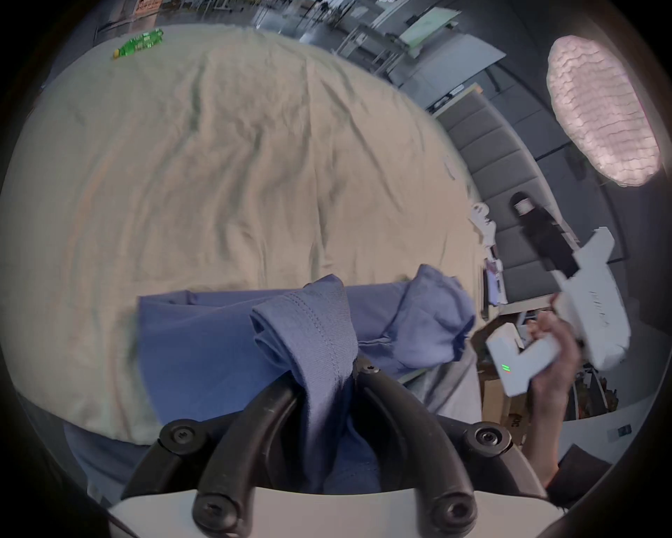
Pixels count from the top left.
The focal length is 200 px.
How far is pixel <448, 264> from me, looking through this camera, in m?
Approx. 0.403 m.
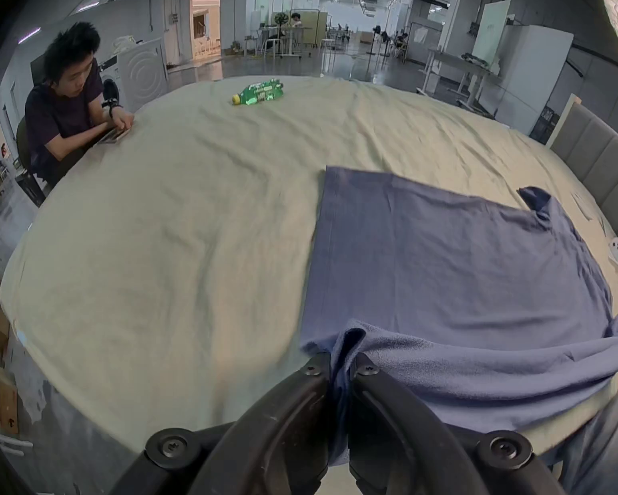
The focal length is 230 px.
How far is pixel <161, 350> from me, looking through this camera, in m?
Approx. 0.186 m.
